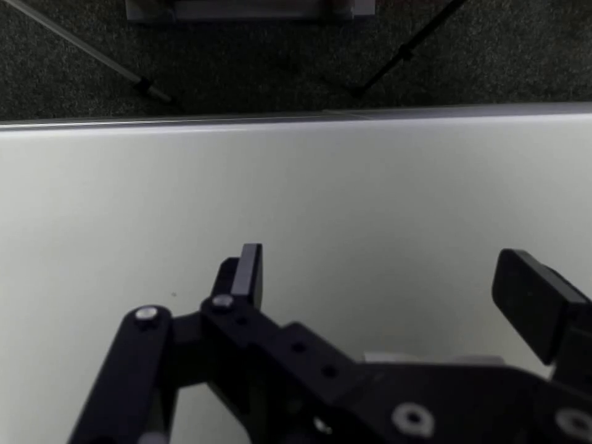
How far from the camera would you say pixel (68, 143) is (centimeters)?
approx. 25.9 cm
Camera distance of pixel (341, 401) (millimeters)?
approx. 79 mm
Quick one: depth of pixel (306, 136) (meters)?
approx. 0.259 m
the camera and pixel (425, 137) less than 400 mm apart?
yes
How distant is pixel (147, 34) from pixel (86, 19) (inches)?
approx. 6.1 in
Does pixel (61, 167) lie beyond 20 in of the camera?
no
